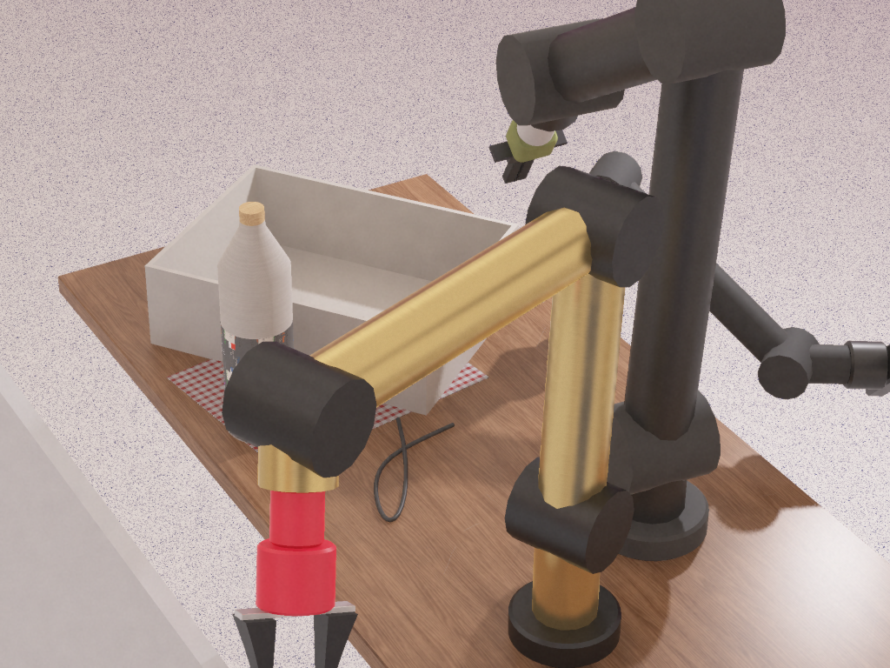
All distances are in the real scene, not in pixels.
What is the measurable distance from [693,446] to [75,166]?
8.209 ft

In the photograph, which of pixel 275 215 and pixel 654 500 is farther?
pixel 275 215

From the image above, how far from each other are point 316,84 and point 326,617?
10.326ft

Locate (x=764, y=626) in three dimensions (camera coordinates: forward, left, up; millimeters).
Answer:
(2471, -355, -325)

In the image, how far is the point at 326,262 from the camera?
311.3 centimetres

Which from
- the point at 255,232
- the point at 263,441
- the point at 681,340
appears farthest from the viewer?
the point at 255,232

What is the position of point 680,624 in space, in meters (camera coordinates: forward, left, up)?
(2.473, -0.263, -0.323)

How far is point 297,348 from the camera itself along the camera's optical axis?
2840 mm

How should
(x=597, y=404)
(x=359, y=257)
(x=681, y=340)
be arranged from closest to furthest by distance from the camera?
(x=597, y=404) → (x=681, y=340) → (x=359, y=257)

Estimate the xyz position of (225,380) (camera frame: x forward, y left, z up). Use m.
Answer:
(2.731, 0.270, -0.057)

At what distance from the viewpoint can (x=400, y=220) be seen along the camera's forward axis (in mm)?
3042

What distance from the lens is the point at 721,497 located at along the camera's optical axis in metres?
2.67

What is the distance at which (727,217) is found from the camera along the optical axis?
179.60 inches

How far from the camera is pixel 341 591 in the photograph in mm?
2516

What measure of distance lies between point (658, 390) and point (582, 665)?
12.32 inches

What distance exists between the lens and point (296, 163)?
4741 mm

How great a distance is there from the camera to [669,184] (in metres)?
2.30

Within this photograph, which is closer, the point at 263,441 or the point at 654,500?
the point at 263,441

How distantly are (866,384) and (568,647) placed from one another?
1.852 feet

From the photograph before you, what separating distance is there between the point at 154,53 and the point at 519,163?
2.62 meters

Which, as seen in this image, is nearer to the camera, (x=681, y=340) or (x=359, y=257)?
(x=681, y=340)

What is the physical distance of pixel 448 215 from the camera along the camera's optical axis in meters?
3.00

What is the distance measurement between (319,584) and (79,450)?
1945 mm
